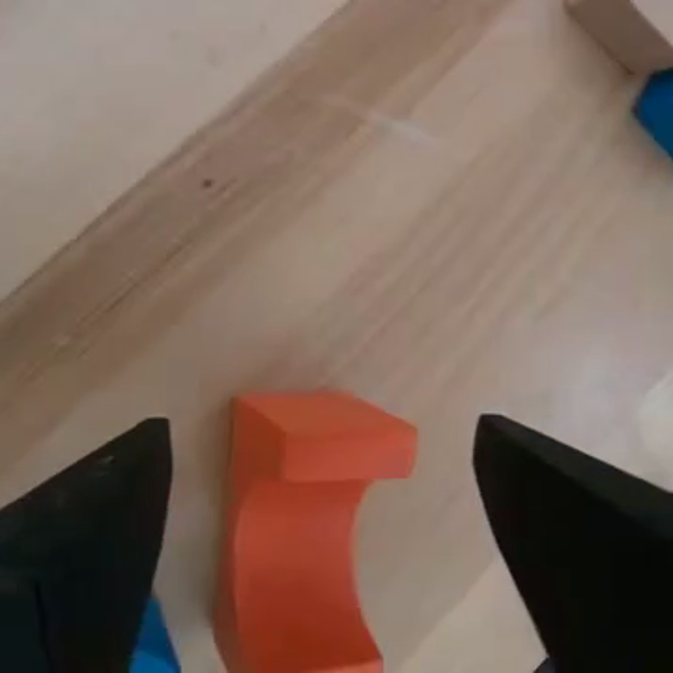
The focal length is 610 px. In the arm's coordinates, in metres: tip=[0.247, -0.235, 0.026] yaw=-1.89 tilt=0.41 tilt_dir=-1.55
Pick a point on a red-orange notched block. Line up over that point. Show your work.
Red-orange notched block: pixel (303, 531)
Going straight down, the gripper lands at: (296, 432)
Error right in the image ≈ 0.007 m
Error up in the image ≈ -0.027 m
Image right, in the arm's axes = (cos(yaw), sin(yaw)) = (cos(-1.89), sin(-1.89)) = (-0.314, -0.949)
Image up, in the arm's axes = (-sin(yaw), cos(yaw)) = (0.949, -0.314)
Move = error right × image right + error up × image up = 0.007 × (-0.314, -0.949) + (-0.027) × (0.949, -0.314) = (-0.028, 0.002) m
Target = tip + move = (0.247, -0.235) + (-0.028, 0.002) = (0.219, -0.233) m
Length of the move = √((-0.028)² + 0.002²) = 0.028 m
Lined up before the move (within 0.02 m)? 0.028 ≥ 0.02, so no
